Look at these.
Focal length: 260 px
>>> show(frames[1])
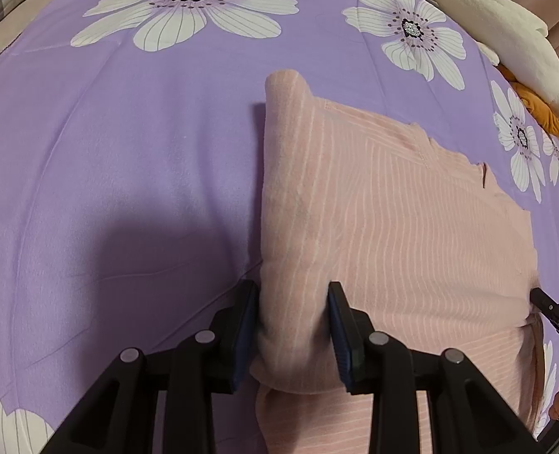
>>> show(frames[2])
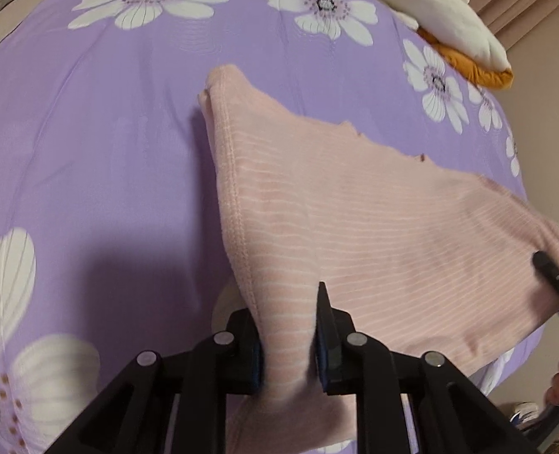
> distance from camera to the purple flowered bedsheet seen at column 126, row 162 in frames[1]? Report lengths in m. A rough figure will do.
0.11 m
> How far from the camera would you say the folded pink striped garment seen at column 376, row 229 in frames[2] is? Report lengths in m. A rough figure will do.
0.19 m
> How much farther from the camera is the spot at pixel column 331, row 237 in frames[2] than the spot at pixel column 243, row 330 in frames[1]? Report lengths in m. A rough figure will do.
0.08 m
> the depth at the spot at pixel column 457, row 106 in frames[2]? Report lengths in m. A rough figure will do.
0.43 m
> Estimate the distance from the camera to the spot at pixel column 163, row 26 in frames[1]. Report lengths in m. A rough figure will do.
0.15 m
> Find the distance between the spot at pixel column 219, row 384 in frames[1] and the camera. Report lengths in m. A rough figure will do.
0.07 m
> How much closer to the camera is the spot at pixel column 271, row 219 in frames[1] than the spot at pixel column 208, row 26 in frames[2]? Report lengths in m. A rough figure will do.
0.13 m
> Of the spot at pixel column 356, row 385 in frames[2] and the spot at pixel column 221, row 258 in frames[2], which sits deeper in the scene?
the spot at pixel column 221, row 258 in frames[2]
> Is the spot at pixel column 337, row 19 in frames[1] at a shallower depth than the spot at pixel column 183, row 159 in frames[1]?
no
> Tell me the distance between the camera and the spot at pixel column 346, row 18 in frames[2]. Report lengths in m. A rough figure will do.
0.36 m
